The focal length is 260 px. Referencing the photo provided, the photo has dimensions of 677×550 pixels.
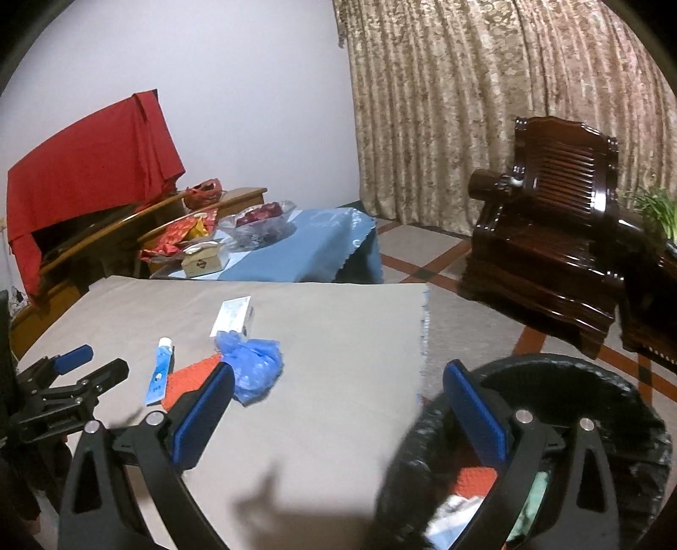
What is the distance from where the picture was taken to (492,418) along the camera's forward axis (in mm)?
65

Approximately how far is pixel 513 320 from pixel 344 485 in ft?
3.783

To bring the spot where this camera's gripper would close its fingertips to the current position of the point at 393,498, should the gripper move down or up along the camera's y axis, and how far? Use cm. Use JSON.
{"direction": "down", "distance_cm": 12.2}

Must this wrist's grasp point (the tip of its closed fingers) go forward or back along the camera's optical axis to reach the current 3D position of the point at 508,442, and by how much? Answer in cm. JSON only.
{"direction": "back", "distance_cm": 7.4}

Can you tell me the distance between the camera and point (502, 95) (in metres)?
1.115

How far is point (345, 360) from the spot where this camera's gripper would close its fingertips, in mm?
217

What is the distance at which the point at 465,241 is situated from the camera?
71.24 inches

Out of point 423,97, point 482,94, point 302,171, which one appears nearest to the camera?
point 482,94

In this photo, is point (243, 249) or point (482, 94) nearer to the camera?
point (243, 249)

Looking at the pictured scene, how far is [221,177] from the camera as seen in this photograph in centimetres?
164.3

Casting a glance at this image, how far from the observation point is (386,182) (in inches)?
89.48

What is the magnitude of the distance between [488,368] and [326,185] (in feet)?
7.555

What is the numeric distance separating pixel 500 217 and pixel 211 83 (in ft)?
6.692

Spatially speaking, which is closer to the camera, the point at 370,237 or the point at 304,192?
the point at 370,237

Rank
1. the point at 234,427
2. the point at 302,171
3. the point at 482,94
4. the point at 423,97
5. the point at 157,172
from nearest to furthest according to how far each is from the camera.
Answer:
1. the point at 234,427
2. the point at 157,172
3. the point at 482,94
4. the point at 423,97
5. the point at 302,171

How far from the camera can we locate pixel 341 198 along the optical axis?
244.5 cm

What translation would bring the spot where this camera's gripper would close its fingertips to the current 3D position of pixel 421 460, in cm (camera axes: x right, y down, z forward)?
(6.6, 10.4, 4.2)

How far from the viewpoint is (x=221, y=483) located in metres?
0.193

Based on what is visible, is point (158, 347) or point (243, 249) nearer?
point (158, 347)

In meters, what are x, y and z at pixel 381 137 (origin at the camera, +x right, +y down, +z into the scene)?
(0.390, -1.386, 2.084)

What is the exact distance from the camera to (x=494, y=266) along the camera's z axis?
1.023 m

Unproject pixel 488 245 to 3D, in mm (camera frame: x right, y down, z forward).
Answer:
(663, -190, 1013)

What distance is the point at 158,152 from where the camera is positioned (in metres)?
1.002

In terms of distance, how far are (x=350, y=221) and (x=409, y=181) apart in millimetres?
1434

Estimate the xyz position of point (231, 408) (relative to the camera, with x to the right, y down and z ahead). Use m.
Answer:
(-0.134, 0.151, 0.282)

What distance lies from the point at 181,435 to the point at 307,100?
2.437 m

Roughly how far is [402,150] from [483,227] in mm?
1319
